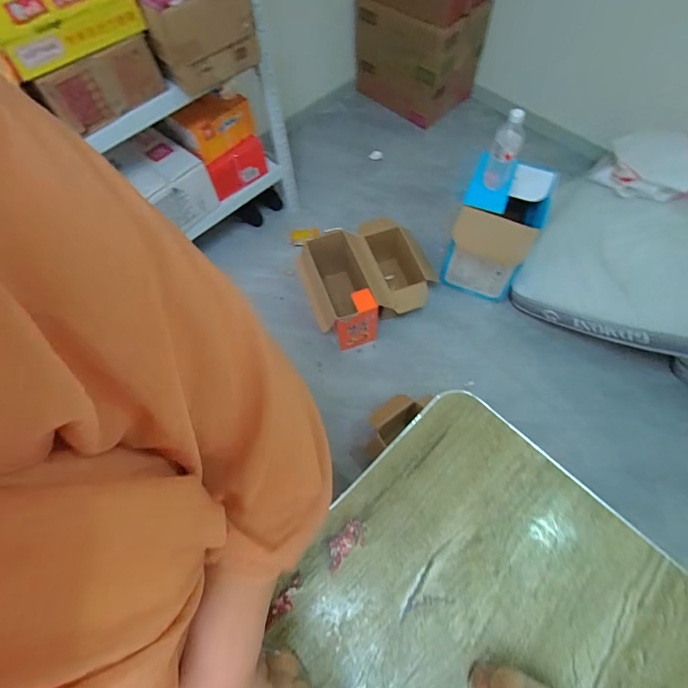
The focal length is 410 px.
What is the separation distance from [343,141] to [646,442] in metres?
1.526

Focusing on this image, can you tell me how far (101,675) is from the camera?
168 mm

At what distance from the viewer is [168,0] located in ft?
2.725

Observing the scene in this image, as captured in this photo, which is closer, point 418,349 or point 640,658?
point 640,658

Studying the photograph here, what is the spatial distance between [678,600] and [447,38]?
166.5cm

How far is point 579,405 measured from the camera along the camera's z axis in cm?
126.0

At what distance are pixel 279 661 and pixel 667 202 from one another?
4.984 ft

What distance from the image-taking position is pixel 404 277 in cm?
145.5

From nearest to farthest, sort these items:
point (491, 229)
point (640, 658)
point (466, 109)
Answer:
point (640, 658)
point (491, 229)
point (466, 109)

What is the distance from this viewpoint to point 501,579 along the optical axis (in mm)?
510

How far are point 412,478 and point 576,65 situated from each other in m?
1.900

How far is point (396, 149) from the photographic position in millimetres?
1678

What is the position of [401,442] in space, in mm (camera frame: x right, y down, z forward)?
(85, 144, 595)

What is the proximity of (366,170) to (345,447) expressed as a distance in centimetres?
111.0

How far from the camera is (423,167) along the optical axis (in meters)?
1.646

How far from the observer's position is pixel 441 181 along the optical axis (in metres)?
1.628

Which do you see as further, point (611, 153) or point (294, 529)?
point (611, 153)

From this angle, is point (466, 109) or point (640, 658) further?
point (466, 109)

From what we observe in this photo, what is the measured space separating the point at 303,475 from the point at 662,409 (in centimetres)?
137.4

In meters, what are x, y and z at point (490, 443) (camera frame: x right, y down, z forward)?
(0.209, 0.142, 0.581)

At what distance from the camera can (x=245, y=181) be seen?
1360mm

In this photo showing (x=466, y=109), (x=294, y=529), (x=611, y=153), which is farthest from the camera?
(x=466, y=109)

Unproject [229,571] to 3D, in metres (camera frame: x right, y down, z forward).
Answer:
(-0.077, 0.153, 0.273)
